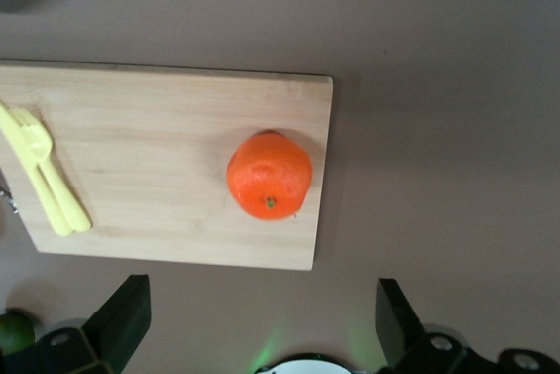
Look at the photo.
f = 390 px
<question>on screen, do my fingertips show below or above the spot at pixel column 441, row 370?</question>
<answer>The fingertips appear above the spot at pixel column 441, row 370 in the picture.</answer>
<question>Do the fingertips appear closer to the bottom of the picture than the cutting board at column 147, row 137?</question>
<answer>Yes.</answer>
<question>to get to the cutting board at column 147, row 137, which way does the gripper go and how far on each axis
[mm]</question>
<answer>The three-part move needed to put the fingertips on the cutting board at column 147, row 137 is 119 mm to the left, 61 mm up and 194 mm forward.</answer>
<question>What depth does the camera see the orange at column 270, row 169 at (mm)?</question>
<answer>Measured from the camera, the orange at column 270, row 169 is 305 mm away.</answer>
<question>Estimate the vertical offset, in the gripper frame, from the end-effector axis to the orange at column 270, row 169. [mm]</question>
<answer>In the gripper's frame, the orange at column 270, row 169 sits relative to its pointing line, up or down, at 38 mm up.</answer>
